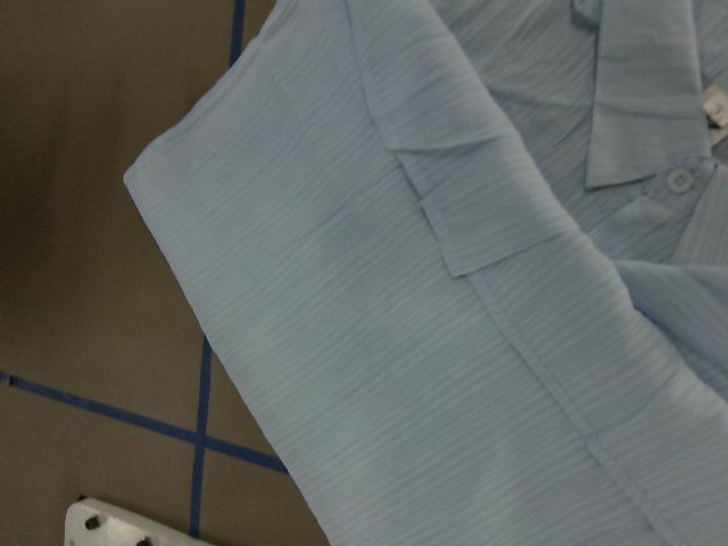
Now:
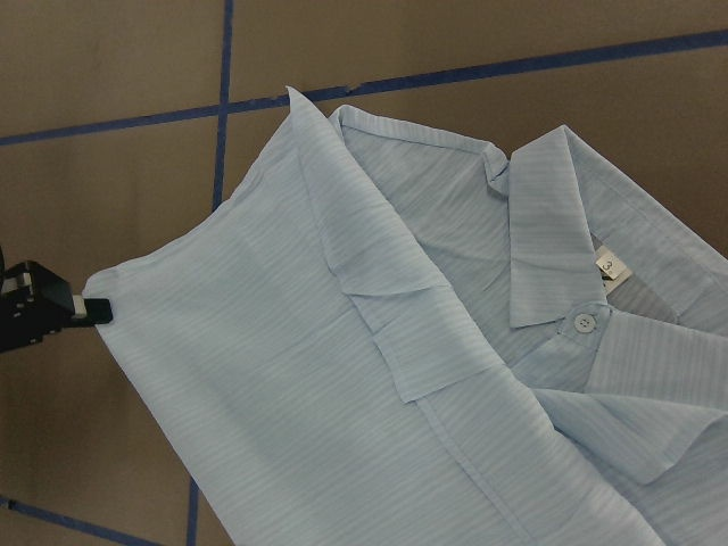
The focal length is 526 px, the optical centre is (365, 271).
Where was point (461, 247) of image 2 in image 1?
[533, 90]
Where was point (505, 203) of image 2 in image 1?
[594, 32]
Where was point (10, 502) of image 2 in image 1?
[11, 378]
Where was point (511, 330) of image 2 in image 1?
[586, 192]
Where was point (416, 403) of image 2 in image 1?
[468, 278]
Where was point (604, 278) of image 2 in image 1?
[711, 125]
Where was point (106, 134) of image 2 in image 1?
out of view
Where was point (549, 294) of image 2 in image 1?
[641, 146]
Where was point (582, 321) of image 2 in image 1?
[678, 178]
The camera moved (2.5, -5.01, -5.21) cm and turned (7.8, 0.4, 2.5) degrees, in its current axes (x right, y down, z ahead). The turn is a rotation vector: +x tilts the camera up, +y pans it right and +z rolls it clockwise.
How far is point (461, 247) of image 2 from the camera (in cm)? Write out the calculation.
Same point in image 1: (533, 90)
Lens distortion: small
Corrected for the turn = (533, 90) rotated by (-7.8, -0.4, -2.5) degrees = (517, 161)
Parallax in y = 161 - 247 = -86 px
Pixels from centre = 161 - 271 = -110 px
Depth = (focal length * move down - pixels from centre * move ahead) / parallax = (526 * (-5.01) - (-110) * (-5.21)) / (-86) = (-2635.26 - 573.1) / (-86) = -3208.36 / (-86) = 37.3 cm
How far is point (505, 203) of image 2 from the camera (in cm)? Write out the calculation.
Same point in image 1: (594, 32)
Lens distortion: small
Corrected for the turn = (594, 32) rotated by (-7.8, -0.4, -2.5) degrees = (570, 105)
Parallax in y = 105 - 203 = -98 px
Pixels from centre = 105 - 271 = -166 px
Depth = (focal length * move down - pixels from centre * move ahead) / parallax = (526 * (-5.01) - (-166) * (-5.21)) / (-98) = (-2635.26 - 864.86) / (-98) = -3500.12 / (-98) = 35.7 cm
